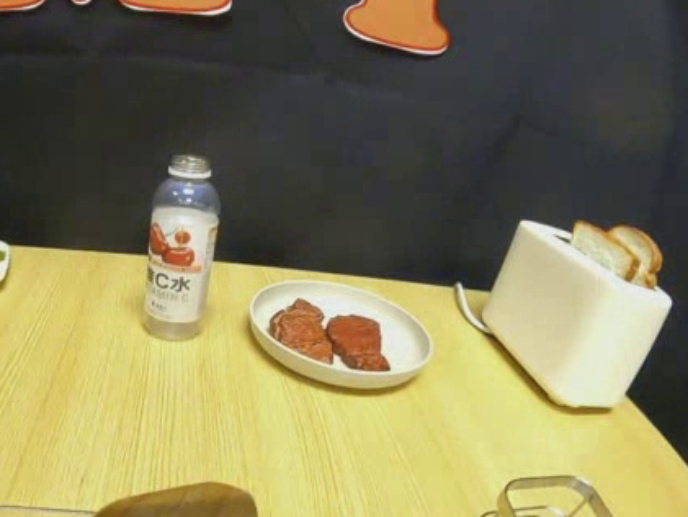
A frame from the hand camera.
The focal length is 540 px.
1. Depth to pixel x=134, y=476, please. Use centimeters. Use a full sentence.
The distance from the camera to pixel x=134, y=476 comes out to 29.0 cm.
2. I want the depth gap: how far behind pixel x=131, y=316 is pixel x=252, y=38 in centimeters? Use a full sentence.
Measured from the camera, pixel x=252, y=38 sits behind pixel x=131, y=316 by 13.9 cm.
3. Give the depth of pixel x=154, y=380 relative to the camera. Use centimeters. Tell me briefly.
The distance between the lens and pixel x=154, y=380 is 40.4 cm.
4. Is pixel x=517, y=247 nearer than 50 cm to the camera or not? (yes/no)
no
